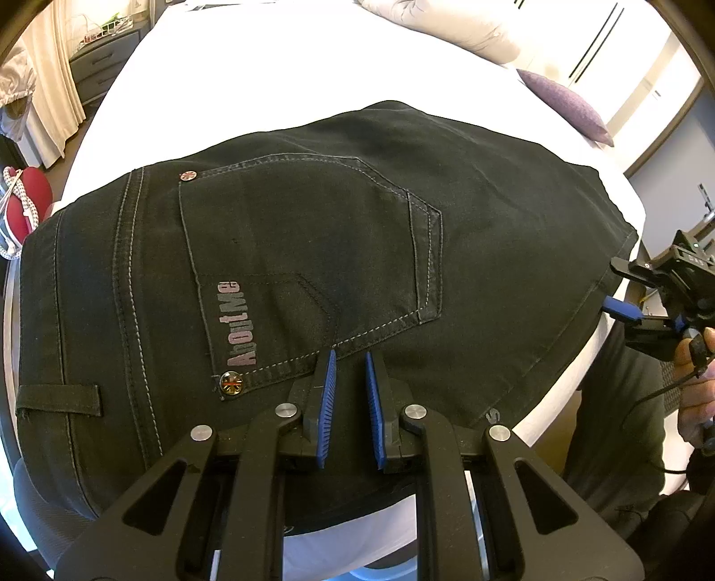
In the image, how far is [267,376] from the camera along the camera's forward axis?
0.368 feet

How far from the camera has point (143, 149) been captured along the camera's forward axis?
0.631ft

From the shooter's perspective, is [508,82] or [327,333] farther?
[508,82]

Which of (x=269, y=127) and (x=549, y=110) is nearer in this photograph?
(x=269, y=127)

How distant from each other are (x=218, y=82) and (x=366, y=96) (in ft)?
0.665

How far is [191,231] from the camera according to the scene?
4.70 inches

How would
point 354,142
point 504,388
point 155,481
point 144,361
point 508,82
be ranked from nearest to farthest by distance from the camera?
1. point 155,481
2. point 144,361
3. point 504,388
4. point 354,142
5. point 508,82

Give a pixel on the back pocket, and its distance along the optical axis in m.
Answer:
(309, 259), 0.133 m

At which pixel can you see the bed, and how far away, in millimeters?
(277, 67), 304 millimeters

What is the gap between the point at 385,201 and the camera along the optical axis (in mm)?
157

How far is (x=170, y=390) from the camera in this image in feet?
0.310

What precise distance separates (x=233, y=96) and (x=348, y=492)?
14.89 inches

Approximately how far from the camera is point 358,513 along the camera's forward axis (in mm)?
96

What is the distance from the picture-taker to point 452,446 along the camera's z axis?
2.47 inches

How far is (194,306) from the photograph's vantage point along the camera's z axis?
0.357 ft

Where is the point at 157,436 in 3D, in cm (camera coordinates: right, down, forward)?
(-8.3, 6.4, 8.3)

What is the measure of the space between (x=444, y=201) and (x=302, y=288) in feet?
0.362

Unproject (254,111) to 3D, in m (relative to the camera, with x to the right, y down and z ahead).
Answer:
(-0.105, -0.189, 0.242)

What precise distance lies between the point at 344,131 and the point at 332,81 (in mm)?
208
